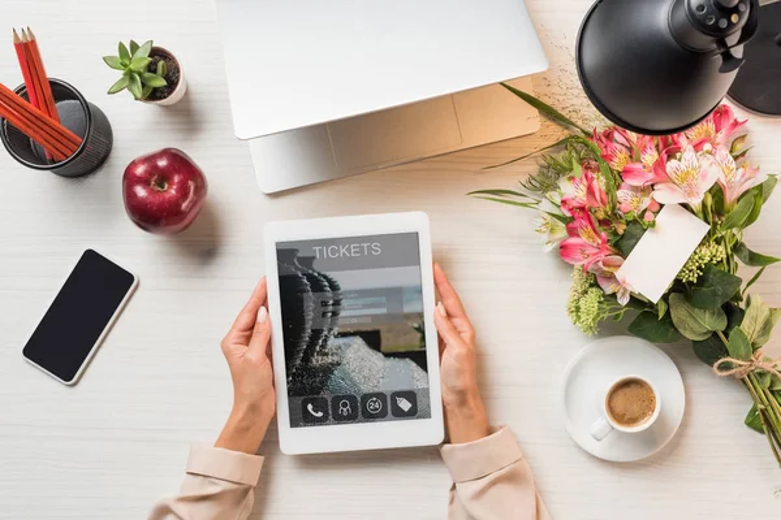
* **the white gift card length (meters):** 0.09
* **the white saucer real width (meters):** 0.13
* **the digital tablet len (meters):** 0.24
